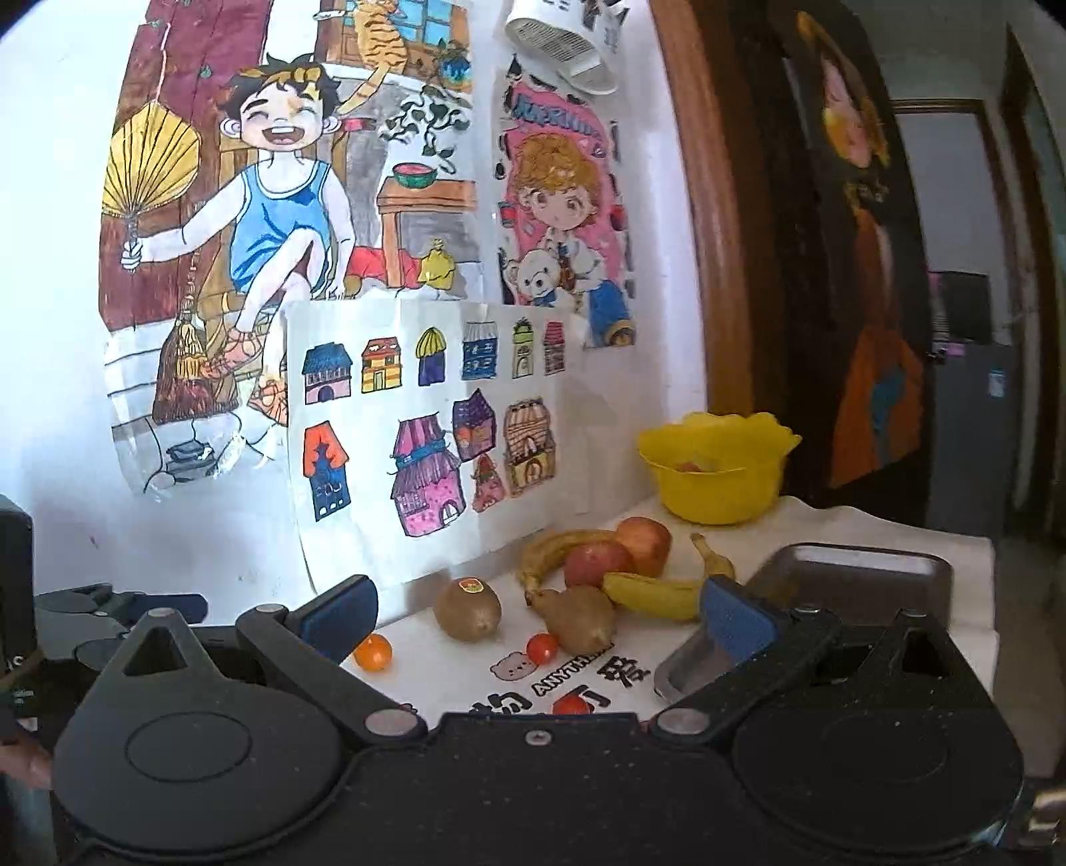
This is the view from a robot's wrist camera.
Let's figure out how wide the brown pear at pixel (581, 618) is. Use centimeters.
5.9 centimeters
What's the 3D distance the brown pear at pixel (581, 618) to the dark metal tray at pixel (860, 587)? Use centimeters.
28.1 centimeters
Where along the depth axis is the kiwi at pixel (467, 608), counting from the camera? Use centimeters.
40.5 centimeters
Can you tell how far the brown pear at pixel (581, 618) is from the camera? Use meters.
0.377 meters
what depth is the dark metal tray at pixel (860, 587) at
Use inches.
15.8 inches
